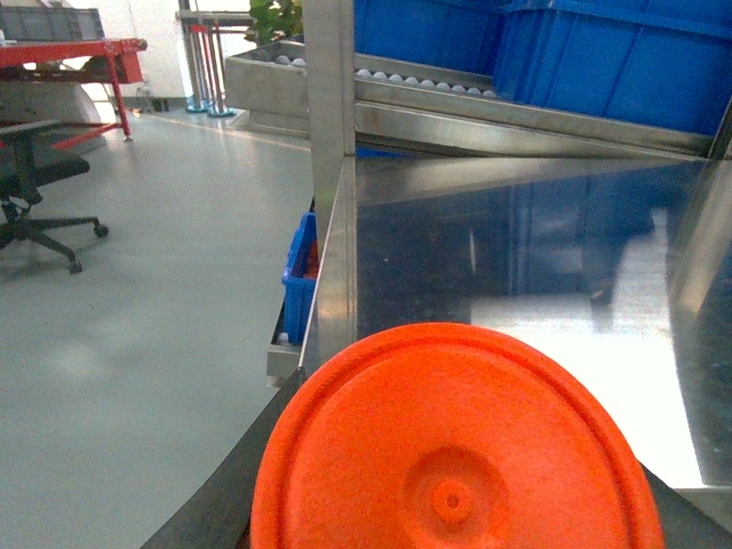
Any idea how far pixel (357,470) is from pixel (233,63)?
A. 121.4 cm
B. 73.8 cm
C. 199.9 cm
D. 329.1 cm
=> B
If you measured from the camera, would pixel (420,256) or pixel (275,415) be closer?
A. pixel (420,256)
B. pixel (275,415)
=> B
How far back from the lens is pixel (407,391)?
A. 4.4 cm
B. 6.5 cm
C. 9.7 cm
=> B
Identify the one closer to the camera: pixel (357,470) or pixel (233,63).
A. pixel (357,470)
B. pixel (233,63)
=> A
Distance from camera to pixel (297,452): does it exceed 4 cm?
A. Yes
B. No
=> A
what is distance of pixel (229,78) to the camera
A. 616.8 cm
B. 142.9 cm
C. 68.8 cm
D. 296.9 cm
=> C
